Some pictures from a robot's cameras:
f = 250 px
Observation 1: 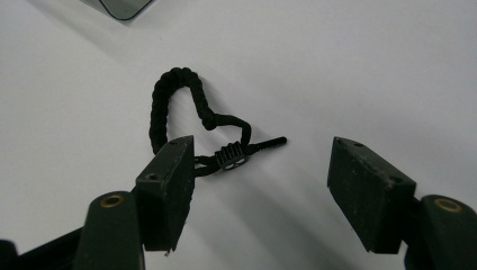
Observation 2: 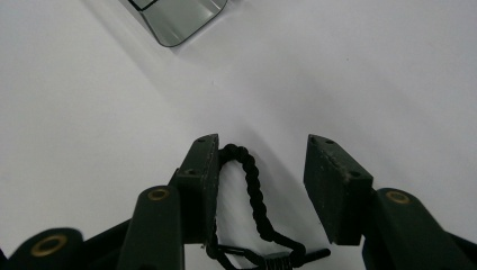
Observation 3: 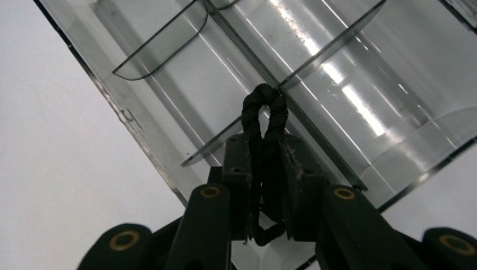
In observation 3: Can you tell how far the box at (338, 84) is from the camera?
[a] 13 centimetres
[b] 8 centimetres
a

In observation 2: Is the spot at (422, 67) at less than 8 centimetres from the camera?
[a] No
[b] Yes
a

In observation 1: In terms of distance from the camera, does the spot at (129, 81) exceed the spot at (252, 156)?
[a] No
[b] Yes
b

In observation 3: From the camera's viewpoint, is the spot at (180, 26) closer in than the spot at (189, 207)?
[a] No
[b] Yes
a

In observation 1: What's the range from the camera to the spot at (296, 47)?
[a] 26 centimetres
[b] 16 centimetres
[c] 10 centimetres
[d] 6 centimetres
b

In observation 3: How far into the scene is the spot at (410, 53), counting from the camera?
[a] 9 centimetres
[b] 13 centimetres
b

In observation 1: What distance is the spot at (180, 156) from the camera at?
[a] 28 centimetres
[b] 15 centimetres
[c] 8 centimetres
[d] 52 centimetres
c

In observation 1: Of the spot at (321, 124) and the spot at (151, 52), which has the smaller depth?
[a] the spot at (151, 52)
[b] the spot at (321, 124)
b

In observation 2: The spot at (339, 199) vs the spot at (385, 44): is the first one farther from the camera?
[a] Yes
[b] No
b

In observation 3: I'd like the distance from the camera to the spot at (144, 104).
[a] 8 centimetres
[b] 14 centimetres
b

